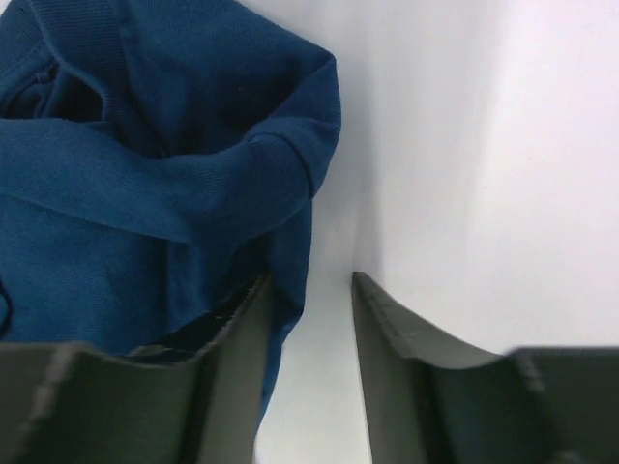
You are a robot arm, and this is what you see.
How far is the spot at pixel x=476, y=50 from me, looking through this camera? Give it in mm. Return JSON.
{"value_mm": 125}
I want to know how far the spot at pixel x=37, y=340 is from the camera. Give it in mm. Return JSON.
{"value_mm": 132}
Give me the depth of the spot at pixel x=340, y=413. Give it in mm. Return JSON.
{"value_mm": 174}
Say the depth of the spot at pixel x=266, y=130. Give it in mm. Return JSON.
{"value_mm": 105}
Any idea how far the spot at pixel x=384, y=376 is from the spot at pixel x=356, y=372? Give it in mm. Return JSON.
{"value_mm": 91}
